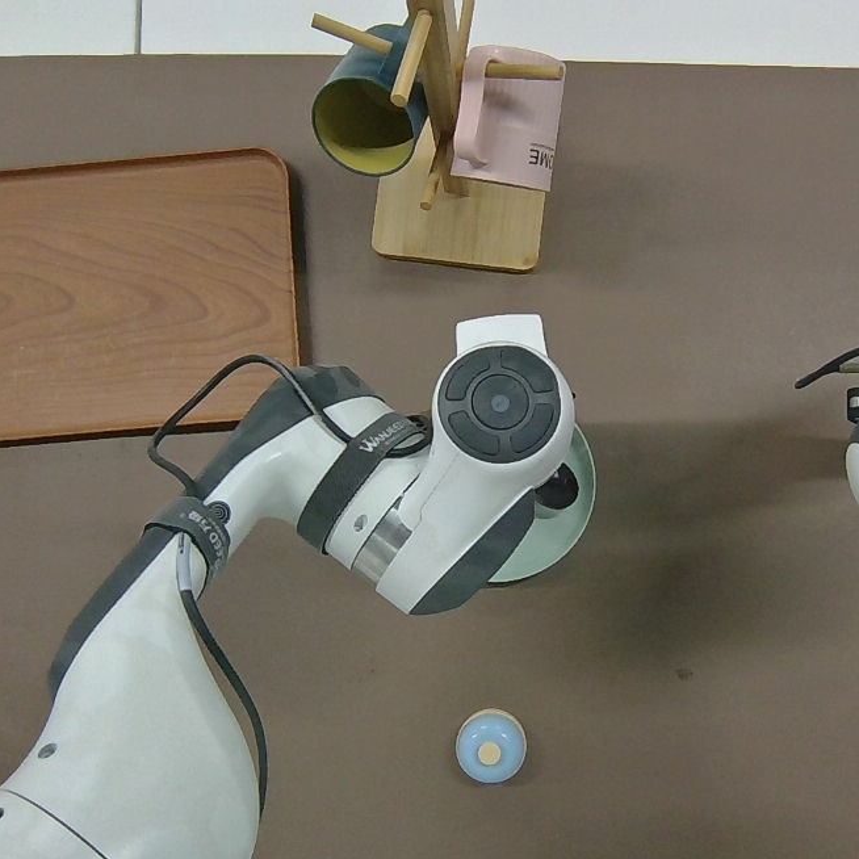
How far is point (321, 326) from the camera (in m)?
0.866
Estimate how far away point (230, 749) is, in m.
0.414
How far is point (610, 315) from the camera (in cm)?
87.3
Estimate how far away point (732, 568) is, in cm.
84.6
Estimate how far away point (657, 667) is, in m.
0.838
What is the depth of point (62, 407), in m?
0.848
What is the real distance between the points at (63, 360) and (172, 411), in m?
0.116
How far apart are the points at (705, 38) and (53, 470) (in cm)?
75.7
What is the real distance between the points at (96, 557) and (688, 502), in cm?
55.6
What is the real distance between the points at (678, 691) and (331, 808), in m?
0.336
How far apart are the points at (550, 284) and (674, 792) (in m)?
0.492
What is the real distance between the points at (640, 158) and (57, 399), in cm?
60.4
